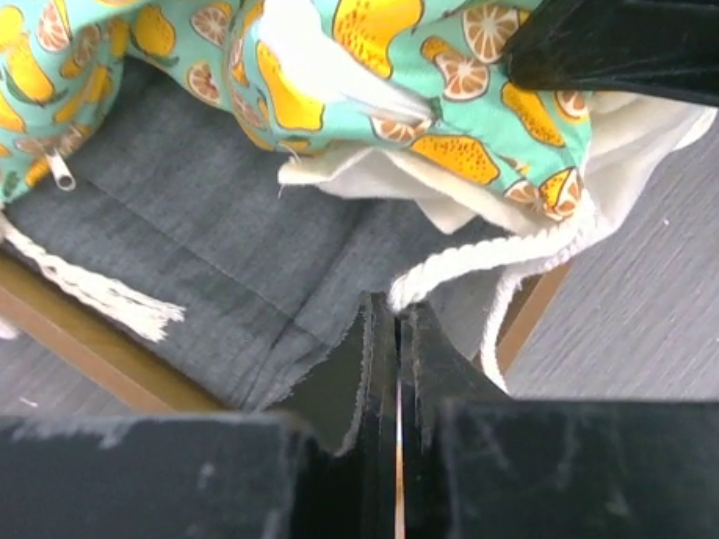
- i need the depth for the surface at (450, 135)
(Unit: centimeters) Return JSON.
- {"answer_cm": 14.3}
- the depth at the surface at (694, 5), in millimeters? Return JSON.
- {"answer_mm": 116}
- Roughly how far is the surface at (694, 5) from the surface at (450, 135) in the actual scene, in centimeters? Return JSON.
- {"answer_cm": 5.8}
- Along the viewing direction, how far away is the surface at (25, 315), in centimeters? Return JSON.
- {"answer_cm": 27.3}
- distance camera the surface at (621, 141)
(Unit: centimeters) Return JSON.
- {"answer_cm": 19.4}
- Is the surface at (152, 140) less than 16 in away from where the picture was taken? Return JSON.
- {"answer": true}
